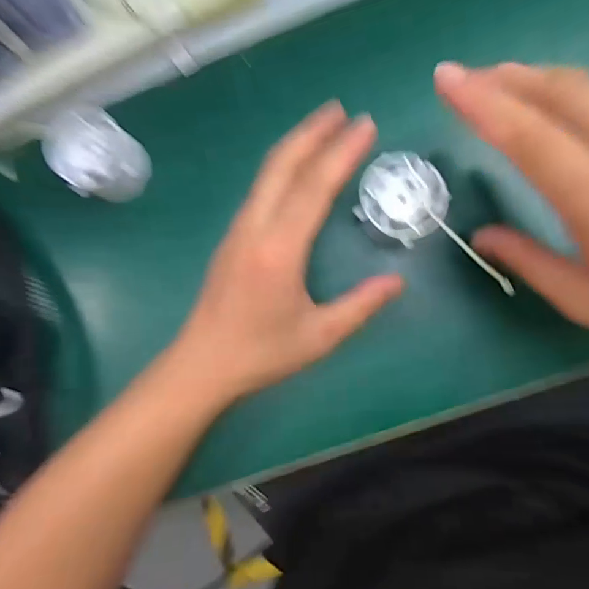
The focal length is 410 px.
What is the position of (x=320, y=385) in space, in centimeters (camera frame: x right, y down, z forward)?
(1.9, 6.5, 29.2)

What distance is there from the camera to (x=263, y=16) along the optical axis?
283 mm

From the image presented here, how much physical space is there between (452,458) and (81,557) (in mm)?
316

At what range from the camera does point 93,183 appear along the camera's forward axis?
277 millimetres

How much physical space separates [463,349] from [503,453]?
15.2 centimetres

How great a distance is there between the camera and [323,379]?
0.29 meters

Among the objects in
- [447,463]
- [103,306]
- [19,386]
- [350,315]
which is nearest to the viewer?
[350,315]

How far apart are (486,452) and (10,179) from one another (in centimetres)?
46.0

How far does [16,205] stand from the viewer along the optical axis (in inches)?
11.79

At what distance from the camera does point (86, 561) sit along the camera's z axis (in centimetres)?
23.2

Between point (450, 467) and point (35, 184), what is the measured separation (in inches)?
16.72

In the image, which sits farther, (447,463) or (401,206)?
(447,463)

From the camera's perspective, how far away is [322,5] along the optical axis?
286 mm

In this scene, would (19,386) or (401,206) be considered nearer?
(401,206)

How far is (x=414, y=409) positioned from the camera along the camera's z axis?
29.8 centimetres

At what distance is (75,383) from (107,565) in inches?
4.74

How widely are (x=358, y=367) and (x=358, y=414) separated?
3.3 centimetres

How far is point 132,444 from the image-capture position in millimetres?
237

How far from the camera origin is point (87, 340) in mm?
309

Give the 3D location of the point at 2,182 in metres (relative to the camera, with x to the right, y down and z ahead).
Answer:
(-0.210, -0.080, 0.292)

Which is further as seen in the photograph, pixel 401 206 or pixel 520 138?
pixel 401 206

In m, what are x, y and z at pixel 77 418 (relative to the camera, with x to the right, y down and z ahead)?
(-0.155, 0.089, 0.293)

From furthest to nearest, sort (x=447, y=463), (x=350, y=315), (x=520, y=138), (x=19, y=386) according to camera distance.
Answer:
(x=447, y=463), (x=19, y=386), (x=350, y=315), (x=520, y=138)
